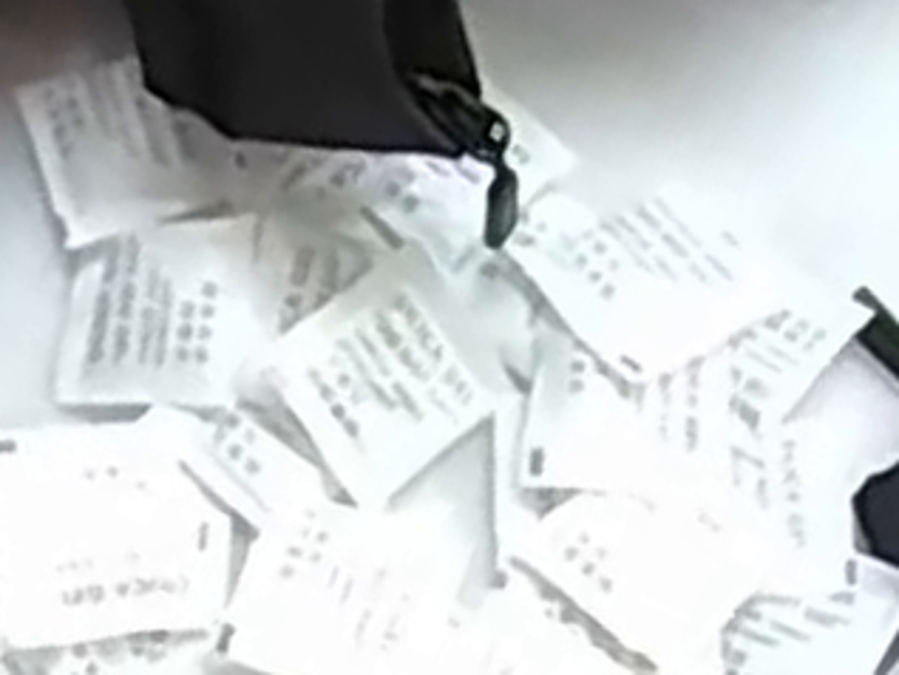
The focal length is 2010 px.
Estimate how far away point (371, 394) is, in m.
0.402
